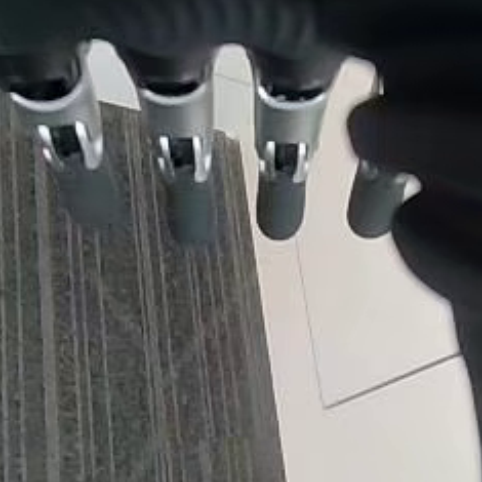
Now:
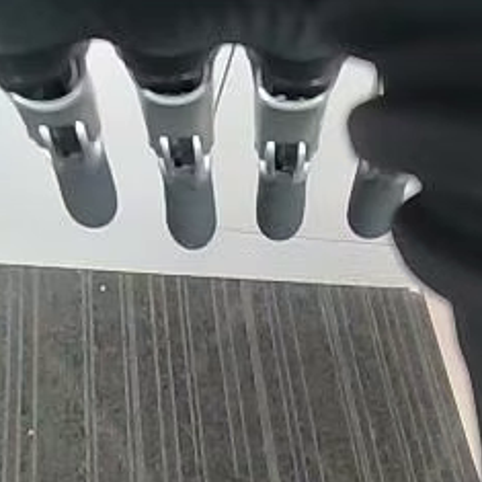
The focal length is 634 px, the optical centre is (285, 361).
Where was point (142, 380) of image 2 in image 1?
out of view
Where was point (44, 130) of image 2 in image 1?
on the gripper
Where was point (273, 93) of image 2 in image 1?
on the gripper
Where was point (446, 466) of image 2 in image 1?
[233, 308]
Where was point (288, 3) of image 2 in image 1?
on the gripper
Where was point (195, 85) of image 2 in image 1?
on the gripper
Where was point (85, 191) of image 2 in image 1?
on the gripper
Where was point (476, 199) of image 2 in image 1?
on the gripper
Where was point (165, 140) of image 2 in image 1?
on the gripper
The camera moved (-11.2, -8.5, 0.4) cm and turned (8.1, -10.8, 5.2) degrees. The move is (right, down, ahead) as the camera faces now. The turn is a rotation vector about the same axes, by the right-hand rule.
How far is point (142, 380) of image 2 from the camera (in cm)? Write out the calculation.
Match in image 1: out of view, so can't triangulate
Depth by eye ≈ 71.0 cm
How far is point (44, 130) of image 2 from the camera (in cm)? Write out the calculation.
Match in image 1: it moves with the camera, so can't triangulate
Depth by eye ≈ 12.9 cm
